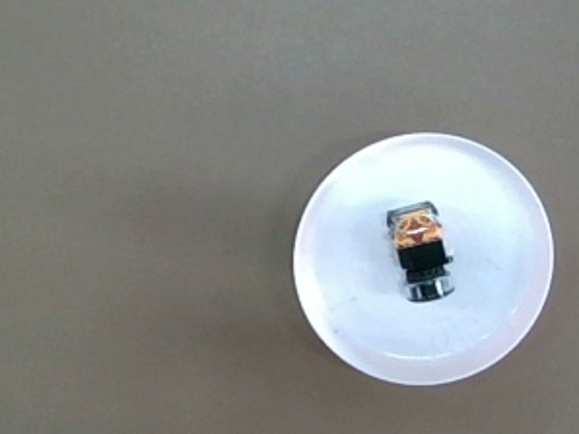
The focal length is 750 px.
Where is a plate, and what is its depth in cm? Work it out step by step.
Position in the image: (399, 341)
Edge pixels: (294, 258), (552, 258)
Size in pixels = 552 - 294 = 258 px
Real size ≈ 18.7 cm
Depth = focal length × real size / size in pixels = 750 × 18.7 / 258 = 54.4 cm
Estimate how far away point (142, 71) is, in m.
0.543
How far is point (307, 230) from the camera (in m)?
0.552
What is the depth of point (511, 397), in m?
0.579
